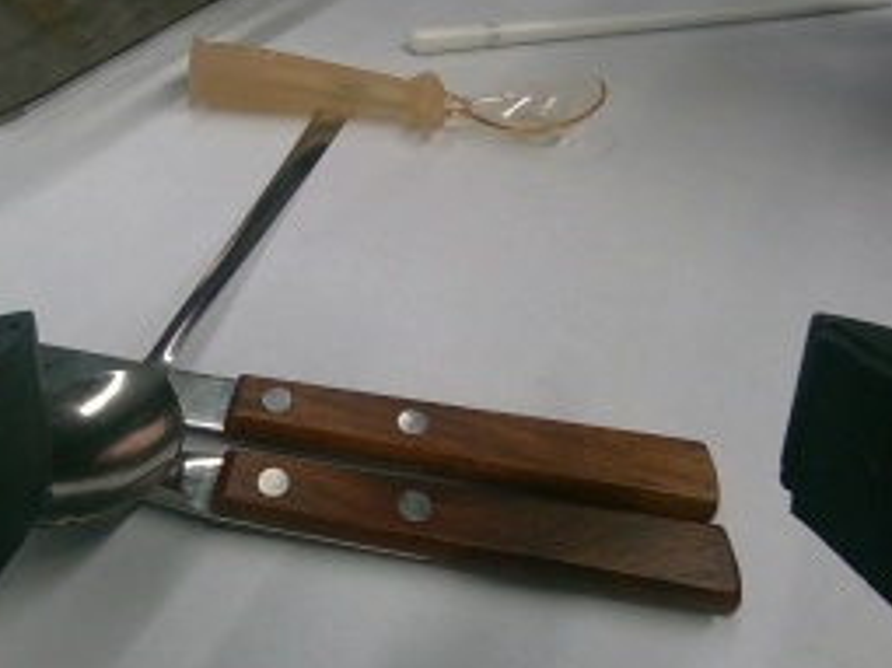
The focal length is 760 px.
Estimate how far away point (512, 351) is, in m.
0.184
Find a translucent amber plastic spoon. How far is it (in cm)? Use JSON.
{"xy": [250, 78], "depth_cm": 23.1}
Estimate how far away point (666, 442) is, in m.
0.153
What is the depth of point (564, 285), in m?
0.201
